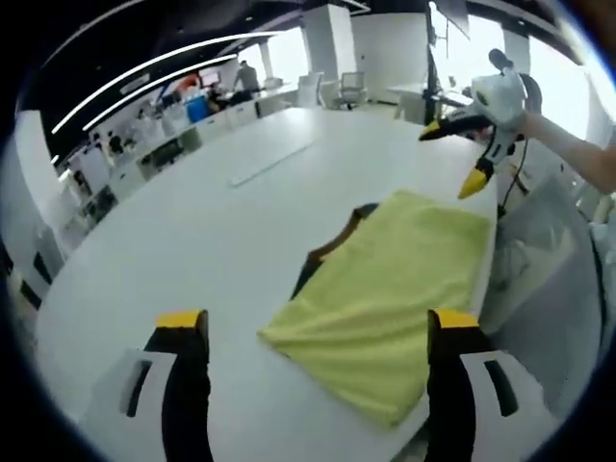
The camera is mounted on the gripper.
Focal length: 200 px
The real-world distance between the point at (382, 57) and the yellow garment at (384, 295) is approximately 530.3 cm.
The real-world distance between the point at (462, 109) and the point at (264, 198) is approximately 43.6 cm.
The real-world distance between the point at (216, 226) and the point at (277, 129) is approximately 62.0 cm.
